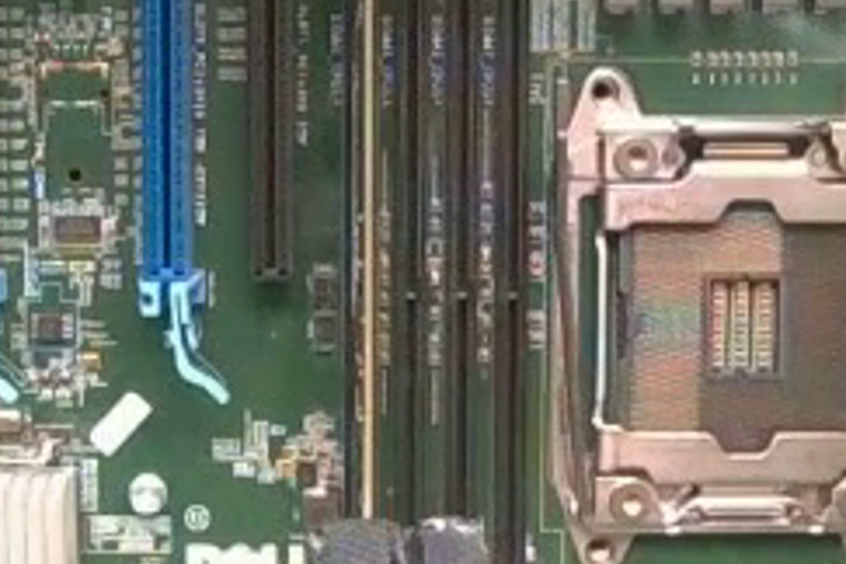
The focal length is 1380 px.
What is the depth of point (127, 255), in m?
0.280
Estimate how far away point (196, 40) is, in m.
0.277
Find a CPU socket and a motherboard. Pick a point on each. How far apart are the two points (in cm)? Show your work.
CPU socket: pixel (743, 259), depth: about 27.6 cm
Motherboard: pixel (395, 50), depth: about 27.5 cm
Gap in the image plane: about 8.2 cm
Depth gap = 27.6 - 27.5 = 0.1 cm
Straight-line distance = sqrt(gap in the image plane^2 + depth gap^2) = sqrt(8.2^2 + 0.1^2) = 8.2 cm
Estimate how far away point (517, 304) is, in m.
0.276
